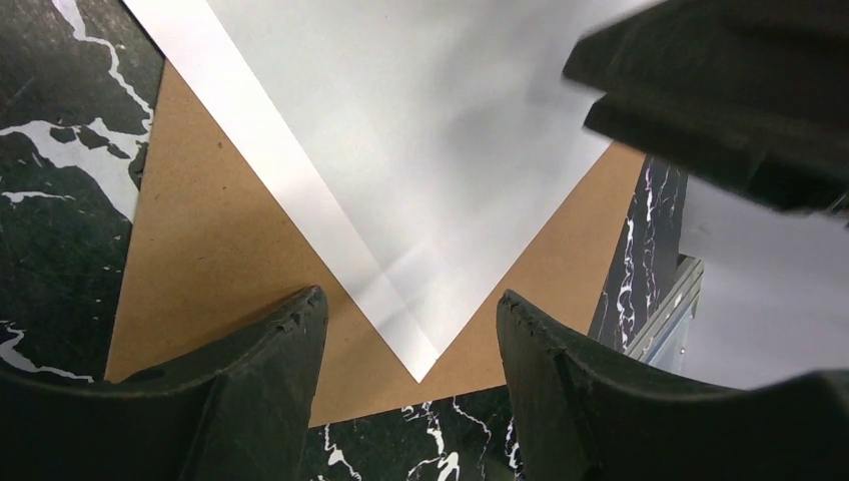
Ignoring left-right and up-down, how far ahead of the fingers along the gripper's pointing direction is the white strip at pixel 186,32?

0.025 meters

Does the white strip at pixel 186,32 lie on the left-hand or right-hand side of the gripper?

left

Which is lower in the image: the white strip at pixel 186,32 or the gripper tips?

the gripper tips

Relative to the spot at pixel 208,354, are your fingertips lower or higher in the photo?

higher

